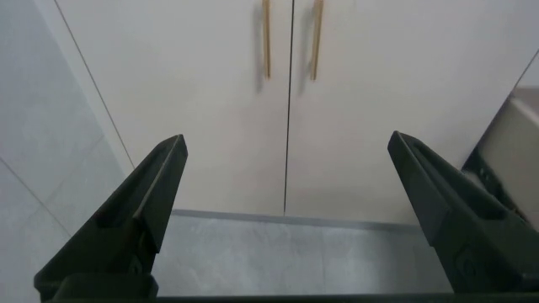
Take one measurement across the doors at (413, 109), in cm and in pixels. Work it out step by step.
Real size ≈ 36.4 cm
Endpoints: (291, 104), (494, 113)
Size in the image = √((494 − 291)² + (113 − 104)²) = 203 px
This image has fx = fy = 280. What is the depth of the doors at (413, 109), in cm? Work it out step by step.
Distance = focal length × real size / size in the image = 280 × 36.4 / 203 = 50.2 cm
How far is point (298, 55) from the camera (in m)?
0.438
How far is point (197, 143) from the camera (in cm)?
58.7
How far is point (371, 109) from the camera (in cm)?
49.6
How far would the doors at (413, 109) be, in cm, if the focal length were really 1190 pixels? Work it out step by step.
Distance = focal length × real size / size in the image = 1190 × 36.4 / 203 = 213.4 cm
